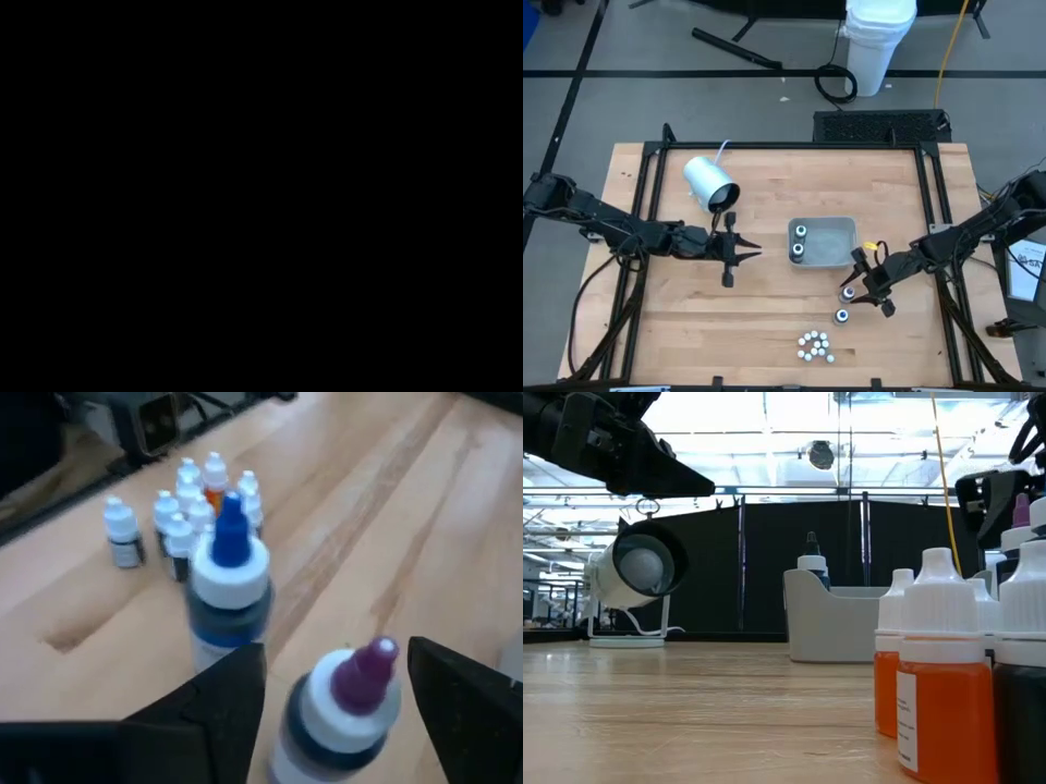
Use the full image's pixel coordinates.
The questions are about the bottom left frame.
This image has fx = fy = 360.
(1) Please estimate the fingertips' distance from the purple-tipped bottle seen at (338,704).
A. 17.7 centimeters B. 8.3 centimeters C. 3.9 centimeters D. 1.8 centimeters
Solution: D.
